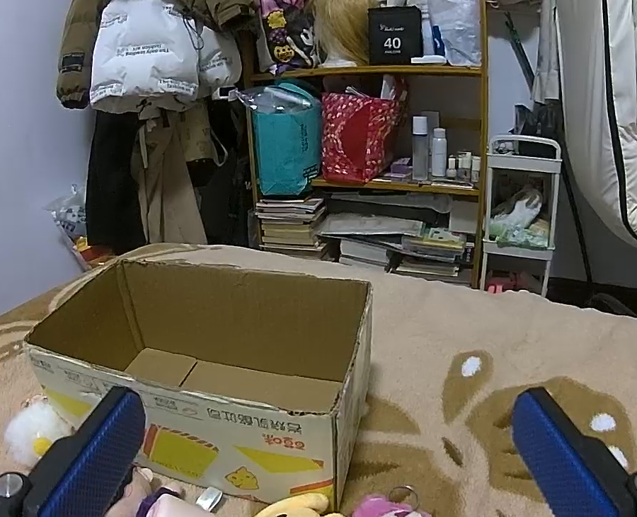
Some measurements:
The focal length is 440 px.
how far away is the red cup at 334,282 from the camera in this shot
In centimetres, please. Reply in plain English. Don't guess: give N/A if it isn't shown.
N/A
